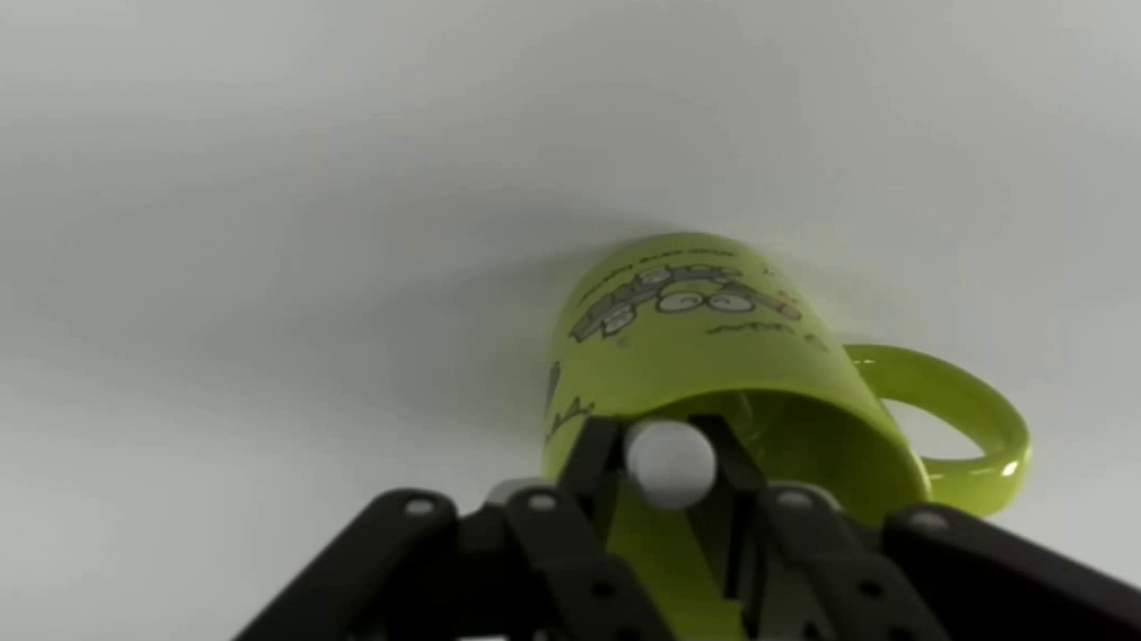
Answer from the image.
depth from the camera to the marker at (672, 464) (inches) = 6
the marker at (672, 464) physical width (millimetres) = 16
